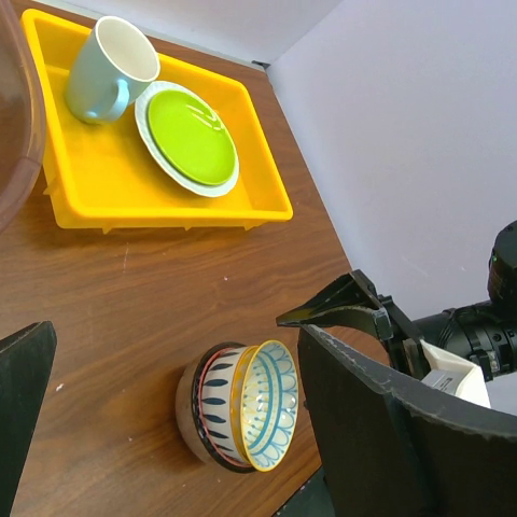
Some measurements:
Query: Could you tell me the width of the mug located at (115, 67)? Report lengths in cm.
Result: It measures about 7.9 cm.
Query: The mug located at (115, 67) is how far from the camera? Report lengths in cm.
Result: 43.0 cm, roughly.
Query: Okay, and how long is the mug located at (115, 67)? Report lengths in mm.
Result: 121 mm, roughly.
